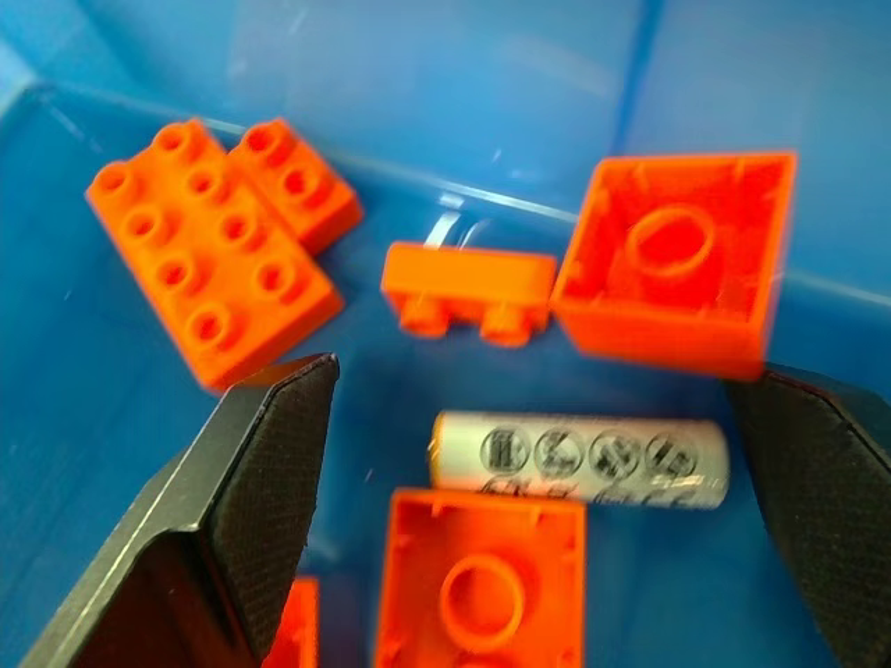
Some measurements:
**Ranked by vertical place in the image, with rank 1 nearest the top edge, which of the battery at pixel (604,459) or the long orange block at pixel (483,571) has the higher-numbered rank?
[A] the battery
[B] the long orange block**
B

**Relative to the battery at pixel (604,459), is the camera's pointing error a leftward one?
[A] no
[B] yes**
B

